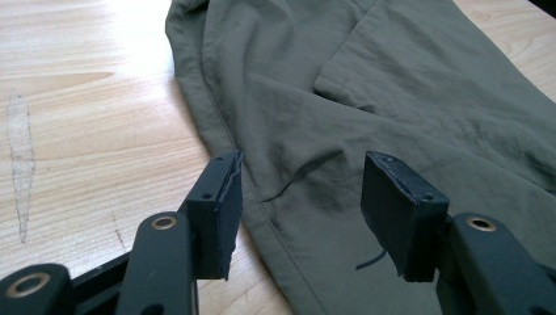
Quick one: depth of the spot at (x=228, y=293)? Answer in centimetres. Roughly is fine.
13 centimetres
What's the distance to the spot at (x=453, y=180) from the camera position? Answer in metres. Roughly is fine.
0.21 metres
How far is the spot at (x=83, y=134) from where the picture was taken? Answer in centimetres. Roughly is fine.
16 centimetres
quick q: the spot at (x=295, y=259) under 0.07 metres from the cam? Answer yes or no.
No
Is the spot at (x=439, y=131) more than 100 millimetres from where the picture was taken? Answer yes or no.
Yes
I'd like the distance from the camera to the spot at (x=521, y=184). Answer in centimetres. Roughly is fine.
21 centimetres
